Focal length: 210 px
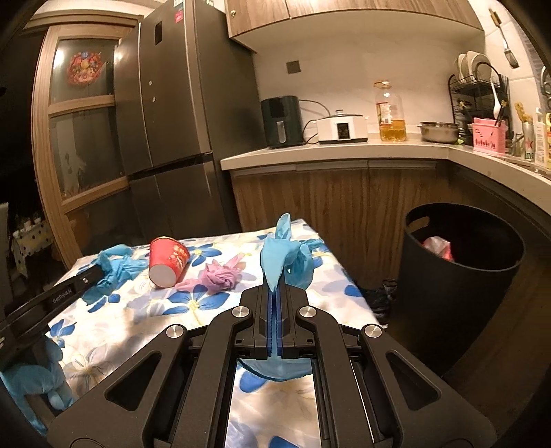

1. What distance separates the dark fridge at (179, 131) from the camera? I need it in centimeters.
80.0
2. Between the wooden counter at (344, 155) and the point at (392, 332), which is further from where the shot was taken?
wooden counter at (344, 155)
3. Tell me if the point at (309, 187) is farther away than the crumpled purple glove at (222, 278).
yes
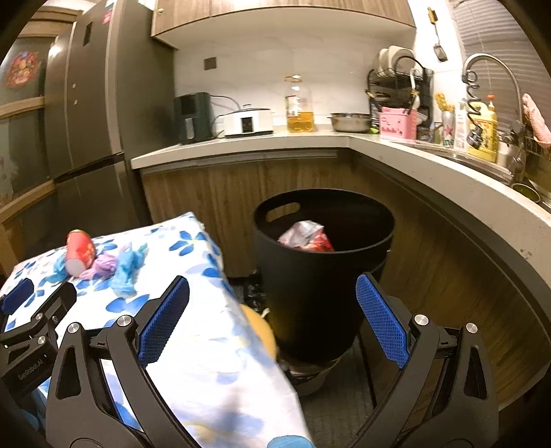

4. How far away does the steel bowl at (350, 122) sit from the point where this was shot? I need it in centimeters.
100.0
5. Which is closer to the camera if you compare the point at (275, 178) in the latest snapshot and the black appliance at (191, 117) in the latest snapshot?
point at (275, 178) in the latest snapshot
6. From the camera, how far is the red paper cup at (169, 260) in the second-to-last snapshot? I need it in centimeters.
30.6
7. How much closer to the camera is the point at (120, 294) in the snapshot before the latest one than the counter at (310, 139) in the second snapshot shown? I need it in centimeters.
45.9
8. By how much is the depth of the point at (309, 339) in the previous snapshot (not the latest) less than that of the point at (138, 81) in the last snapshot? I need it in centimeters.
67.4
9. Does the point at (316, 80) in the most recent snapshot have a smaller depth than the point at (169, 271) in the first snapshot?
no
